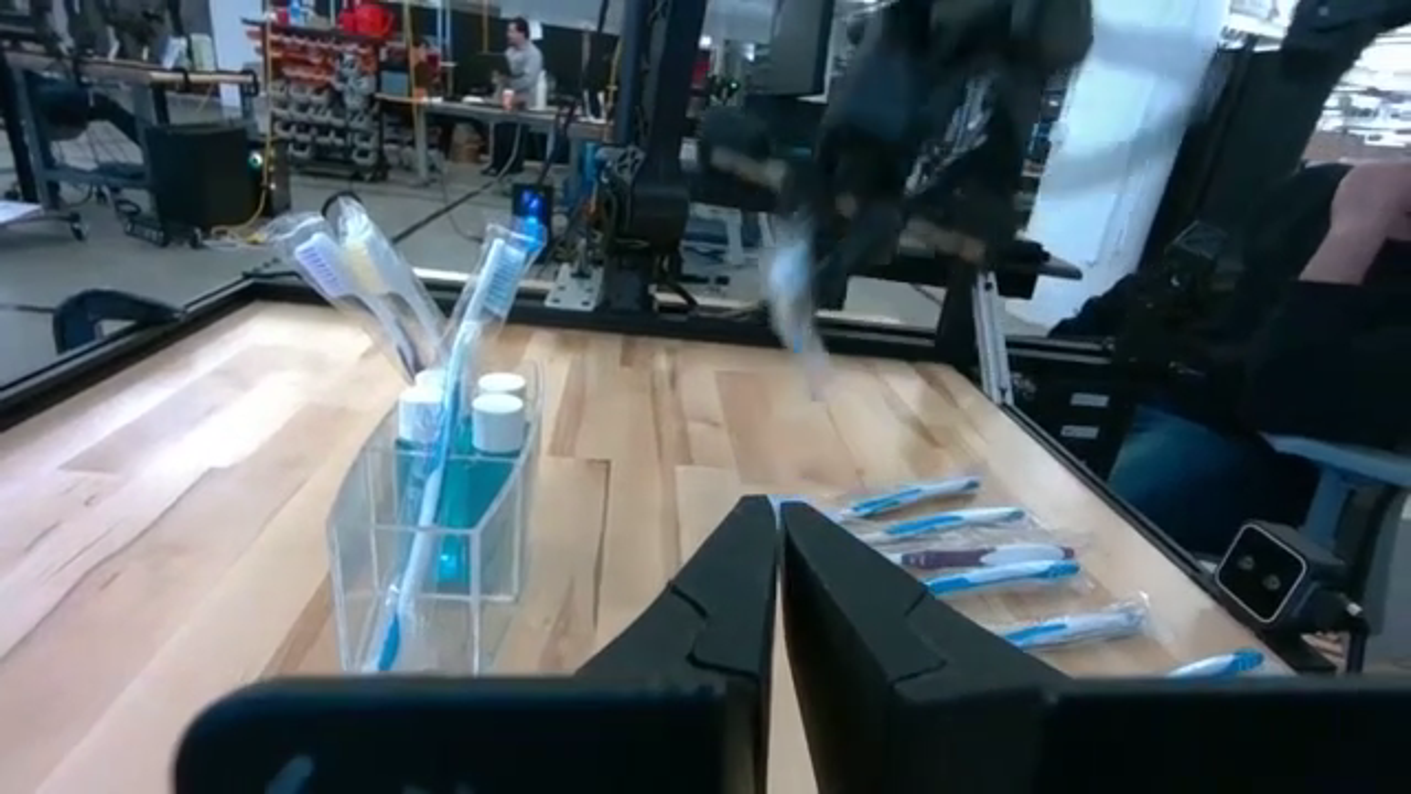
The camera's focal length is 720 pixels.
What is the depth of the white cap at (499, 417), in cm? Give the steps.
True span ~ 2.8 cm
Edges: (499, 393), (499, 453)
Apparent span = 453 - 393 = 60 px
Depth = focal length * true span / apparent span = 720 * 2.8 / 60 = 33.6 cm
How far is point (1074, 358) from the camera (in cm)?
80.2
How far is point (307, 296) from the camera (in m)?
0.710
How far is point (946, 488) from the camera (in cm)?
50.9
